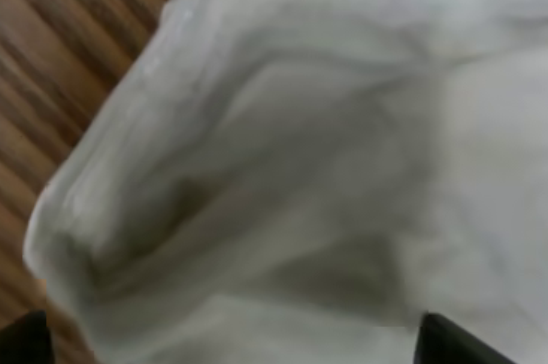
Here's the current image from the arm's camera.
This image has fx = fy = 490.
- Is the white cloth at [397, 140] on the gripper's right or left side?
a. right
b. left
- a. right
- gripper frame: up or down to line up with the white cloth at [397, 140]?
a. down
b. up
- b. up
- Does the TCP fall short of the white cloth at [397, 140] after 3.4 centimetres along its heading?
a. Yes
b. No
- b. No
